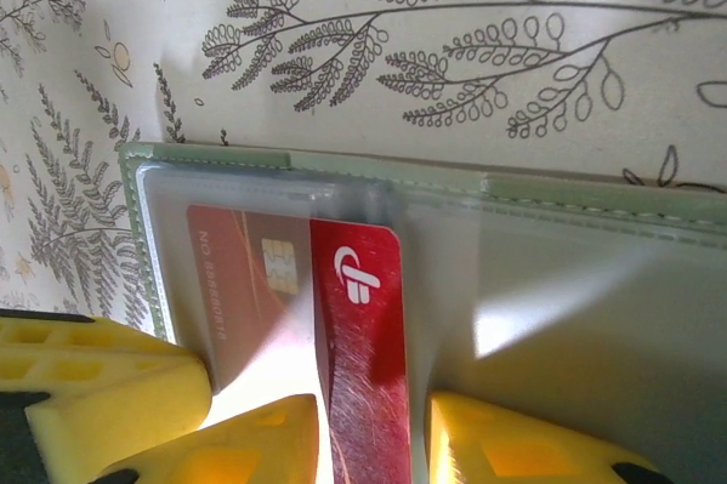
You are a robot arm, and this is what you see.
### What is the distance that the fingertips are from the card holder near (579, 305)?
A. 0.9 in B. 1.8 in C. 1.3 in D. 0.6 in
B

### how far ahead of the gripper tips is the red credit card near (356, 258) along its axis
0.3 in.

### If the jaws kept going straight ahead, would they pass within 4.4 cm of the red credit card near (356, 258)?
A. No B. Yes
B

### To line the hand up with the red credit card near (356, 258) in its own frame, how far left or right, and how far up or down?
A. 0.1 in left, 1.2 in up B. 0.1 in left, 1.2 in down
A

